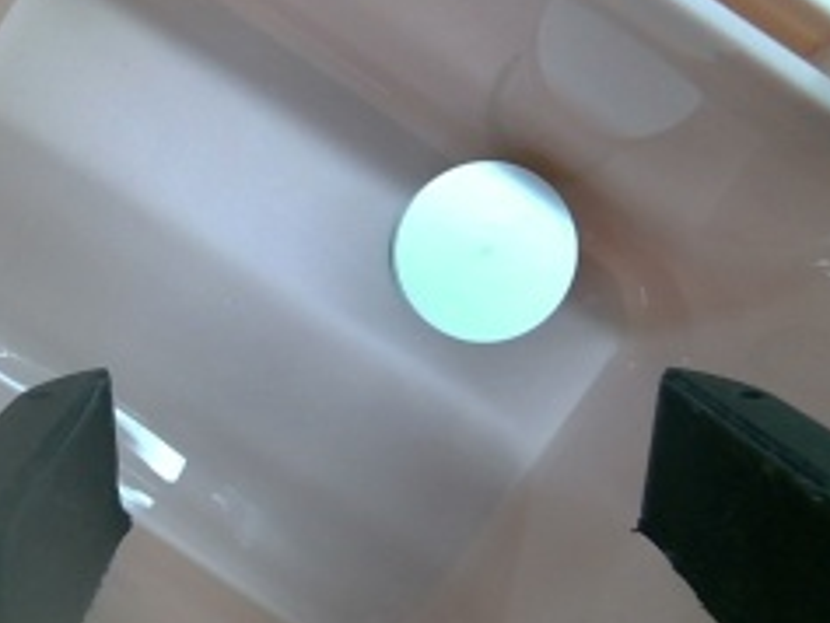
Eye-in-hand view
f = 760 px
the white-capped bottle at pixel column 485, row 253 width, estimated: 0.040 m
